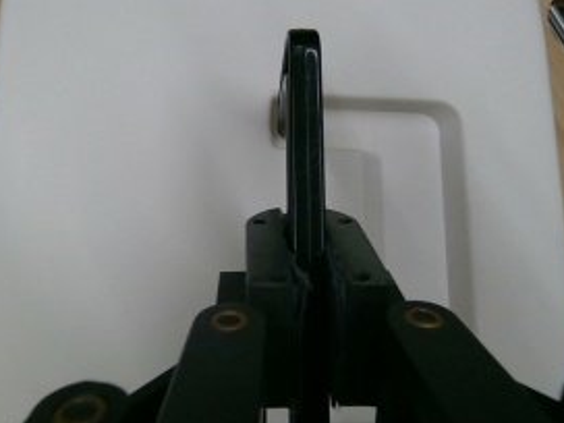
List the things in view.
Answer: In view are a black gripper with brass-coloured rings, a slim dark object between its jaws, a white surface with a molded groove, a light brown area at the right edge and part of a shiny metallic item in the top right corner.
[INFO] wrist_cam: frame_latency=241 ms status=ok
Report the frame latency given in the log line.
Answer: The frame latency is 241 ms.
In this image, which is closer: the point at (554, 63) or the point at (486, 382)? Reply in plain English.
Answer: Looks like the point at (486, 382).
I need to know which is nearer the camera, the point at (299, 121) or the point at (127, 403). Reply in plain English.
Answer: Closer: the point at (127, 403)
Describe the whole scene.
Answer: A black gripper holds a slim, dark, glossy object upright in the view between its two jaws. Behind it is a broad white surface with a molded, right-angled groove, and a bit of light brown shows at the right edge.
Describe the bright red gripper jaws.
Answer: The gripper jaws are black, not red, with brass-coloured rings at their joints.
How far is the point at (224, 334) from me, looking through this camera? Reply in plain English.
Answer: Around 7.1 cm.
